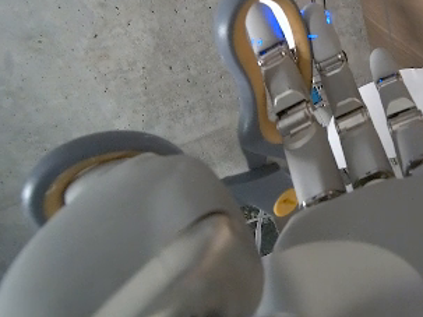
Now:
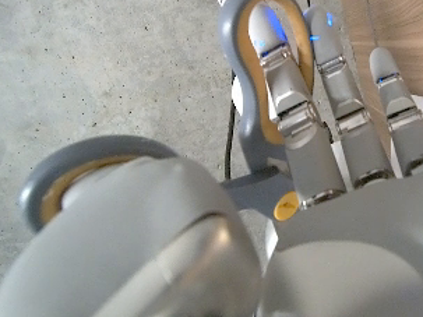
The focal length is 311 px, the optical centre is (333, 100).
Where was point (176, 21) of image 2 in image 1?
out of view
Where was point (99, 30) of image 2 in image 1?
out of view
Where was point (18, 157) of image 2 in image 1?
[28, 67]
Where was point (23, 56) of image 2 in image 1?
out of view
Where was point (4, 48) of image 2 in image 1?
out of view
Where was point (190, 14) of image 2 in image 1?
out of view
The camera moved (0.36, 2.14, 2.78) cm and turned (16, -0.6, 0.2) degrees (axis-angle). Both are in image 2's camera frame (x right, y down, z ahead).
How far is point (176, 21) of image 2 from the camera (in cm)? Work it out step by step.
Same point in image 1: out of view, so can't triangulate
Depth ≈ 81.4 cm
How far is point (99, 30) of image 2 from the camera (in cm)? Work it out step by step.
Same point in image 1: out of view, so can't triangulate
Depth ≈ 78.4 cm
